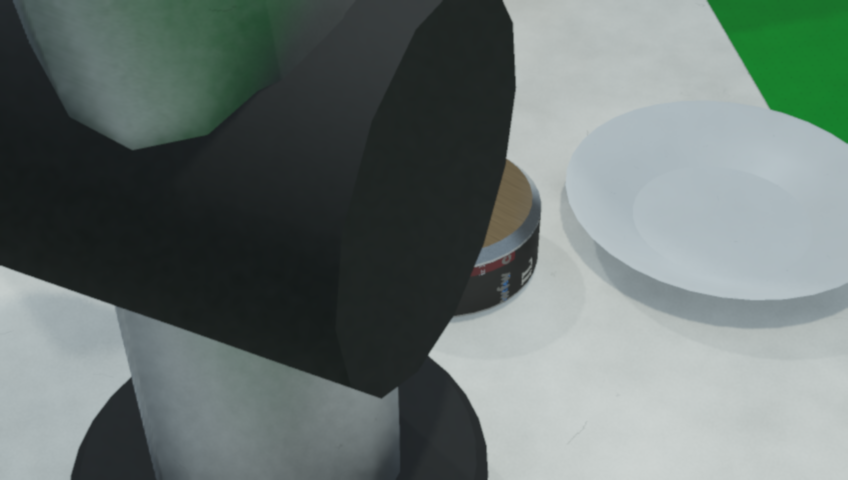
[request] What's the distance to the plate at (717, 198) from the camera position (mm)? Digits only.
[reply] 538
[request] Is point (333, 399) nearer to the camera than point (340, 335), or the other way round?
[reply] point (340, 335)
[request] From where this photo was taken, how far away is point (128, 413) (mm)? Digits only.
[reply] 399
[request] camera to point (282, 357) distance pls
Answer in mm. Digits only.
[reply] 271
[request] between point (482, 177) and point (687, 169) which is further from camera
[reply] point (687, 169)
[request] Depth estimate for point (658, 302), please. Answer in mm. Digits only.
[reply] 491
